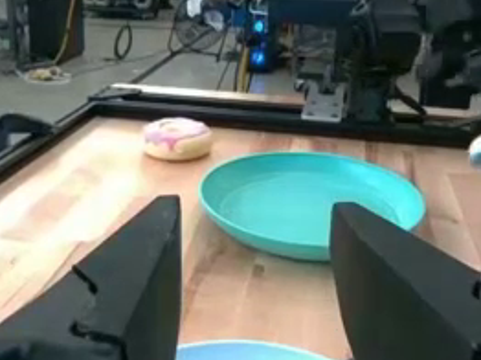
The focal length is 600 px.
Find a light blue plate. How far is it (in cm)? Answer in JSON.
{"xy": [272, 191], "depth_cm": 52.4}
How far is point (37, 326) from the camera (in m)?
0.061
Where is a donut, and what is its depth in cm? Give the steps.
Location: (178, 140)
Edges: (144, 139), (212, 139)
Size in the image = 212 - 144 = 68 px
True size ≈ 6.8 cm
Depth = focal length × true size / size in the image = 600 × 6.8 / 68 = 60.0 cm
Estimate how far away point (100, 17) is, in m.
4.238
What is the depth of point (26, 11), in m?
3.360
